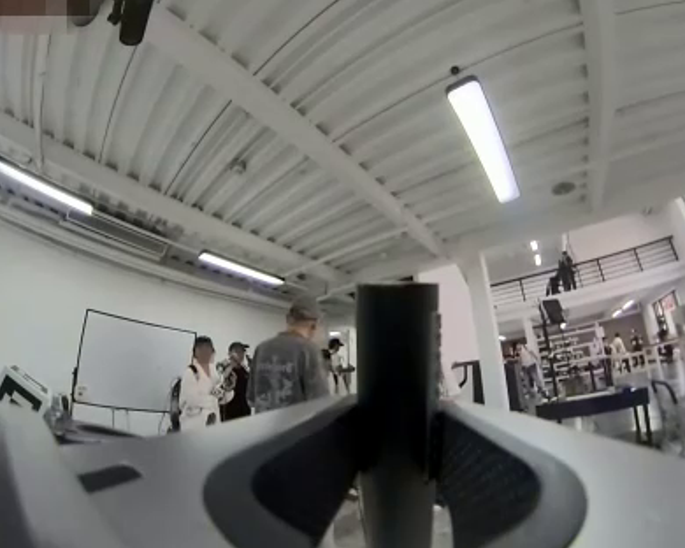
Query: point (336, 99) further than 300 centimetres from cam
(yes/no)
Result: no
Query: What's the camera depth reading for the spot located at (396, 417) in cm? A rough figure will do. Don't use digits.
Result: nine centimetres
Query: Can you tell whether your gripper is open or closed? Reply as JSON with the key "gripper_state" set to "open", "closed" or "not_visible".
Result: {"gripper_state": "not_visible"}
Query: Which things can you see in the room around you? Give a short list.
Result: People, a whiteboard, ceiling lights, a balcony with railings, a table
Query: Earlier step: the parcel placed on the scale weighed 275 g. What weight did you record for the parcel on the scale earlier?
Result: The parcel weighed 275 g.
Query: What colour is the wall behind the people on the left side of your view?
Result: White
